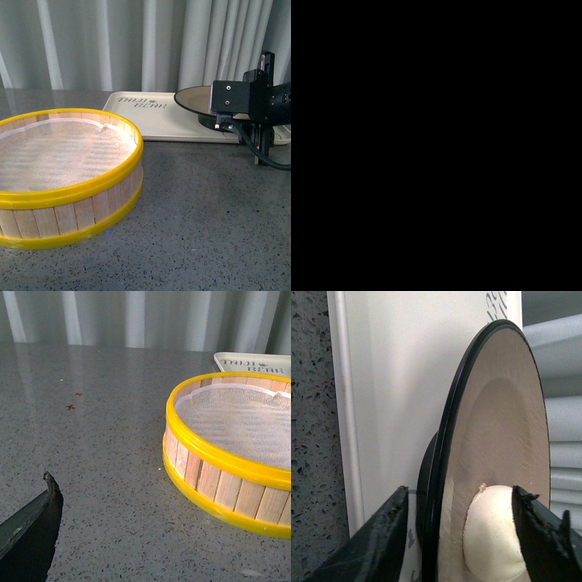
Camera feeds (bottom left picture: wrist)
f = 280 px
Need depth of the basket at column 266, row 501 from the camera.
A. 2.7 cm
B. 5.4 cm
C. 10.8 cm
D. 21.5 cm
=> D
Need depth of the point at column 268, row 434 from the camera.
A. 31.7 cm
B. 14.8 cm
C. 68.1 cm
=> A
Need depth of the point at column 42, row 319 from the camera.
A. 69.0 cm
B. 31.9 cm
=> A
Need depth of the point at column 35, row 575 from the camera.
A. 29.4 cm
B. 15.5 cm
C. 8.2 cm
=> C
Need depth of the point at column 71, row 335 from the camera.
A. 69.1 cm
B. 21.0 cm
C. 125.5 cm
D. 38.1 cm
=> A
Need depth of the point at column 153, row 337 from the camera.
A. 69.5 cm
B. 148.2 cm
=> A
